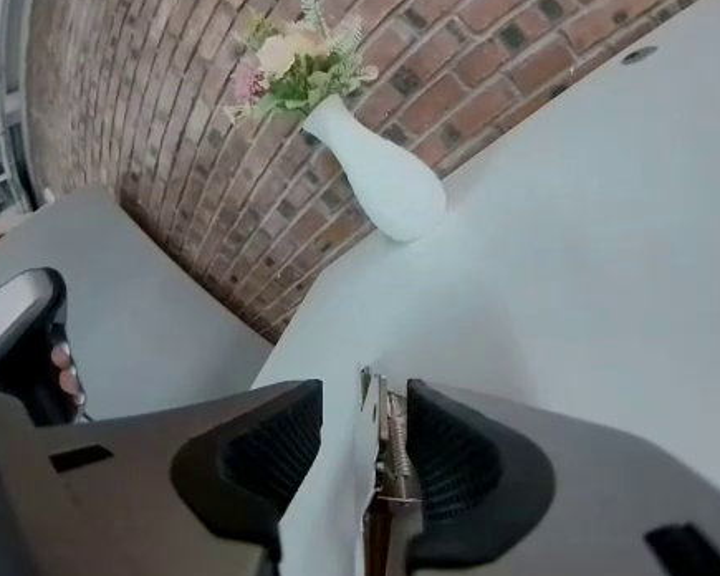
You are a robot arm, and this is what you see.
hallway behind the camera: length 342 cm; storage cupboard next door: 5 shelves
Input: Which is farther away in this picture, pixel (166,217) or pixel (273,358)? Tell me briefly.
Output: I think pixel (166,217).
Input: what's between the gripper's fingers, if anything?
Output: there's a narrow metal object with a coiled spring between the fingers, possibly part of a stapler.
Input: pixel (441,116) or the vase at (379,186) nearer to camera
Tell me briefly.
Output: The vase at (379,186) is the nearer one.
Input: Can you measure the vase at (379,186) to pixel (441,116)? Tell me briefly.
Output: Best guess: 209 mm.
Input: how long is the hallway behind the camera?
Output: 342 cm
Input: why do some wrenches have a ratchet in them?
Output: a ratchet lets you keep turning a fastener without lifting the wrench off and repositioning it each time.
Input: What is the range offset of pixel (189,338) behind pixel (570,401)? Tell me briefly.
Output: It's 569 mm farther away.
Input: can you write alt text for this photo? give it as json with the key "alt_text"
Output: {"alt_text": "a tilted gripper's-eye view of a pale tabletop with a white vase of flowers in front of a brick wall"}
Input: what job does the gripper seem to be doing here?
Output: handling a small mechanical item
